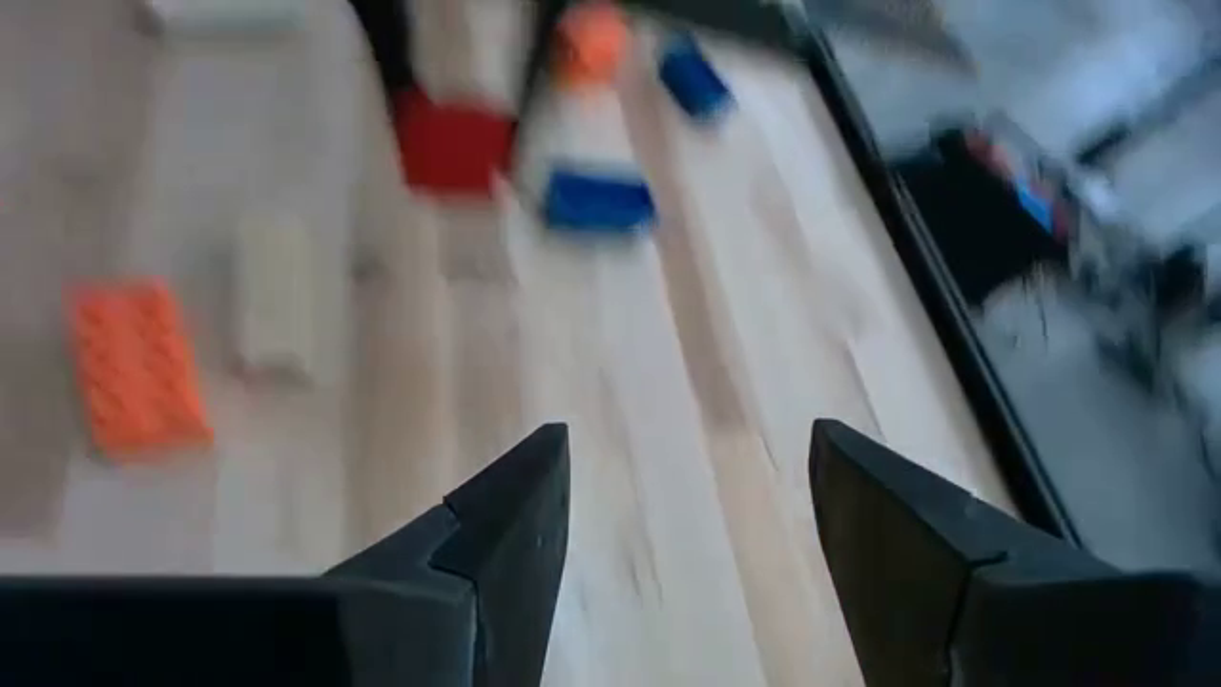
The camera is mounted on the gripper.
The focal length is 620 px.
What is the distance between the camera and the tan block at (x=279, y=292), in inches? 10.3in
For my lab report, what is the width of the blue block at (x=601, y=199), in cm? 3.2cm
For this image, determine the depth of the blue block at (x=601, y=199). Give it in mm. 358mm
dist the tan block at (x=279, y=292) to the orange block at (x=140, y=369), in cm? 5.8cm
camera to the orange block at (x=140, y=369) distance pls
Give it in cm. 22.1cm
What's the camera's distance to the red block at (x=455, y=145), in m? 0.194m
